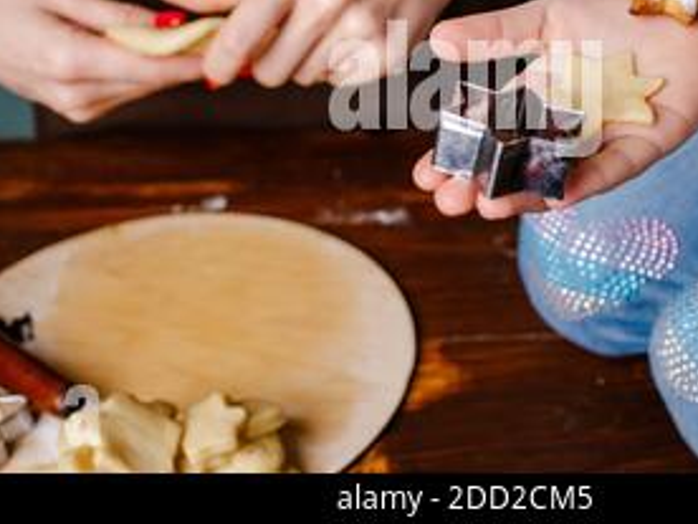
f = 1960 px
Query: Estimate the camera's range to the star-shaped cookie cutter at <509, 143>. Report lengths in centimeters. A rough figure will do. Write numbers in words.
Result: Eighty-three centimetres.
Query: I'm wondering whether the star-shaped cookie cutter at <509, 143> is less wide than 3 centimetres. Yes or no?
Result: No.
Query: Please report the distance between the lens and the cut-out dough shape at <595, 87>. Report lengths in centimeters. A rough figure will do. Write numbers in words.
Result: Ninety centimetres.
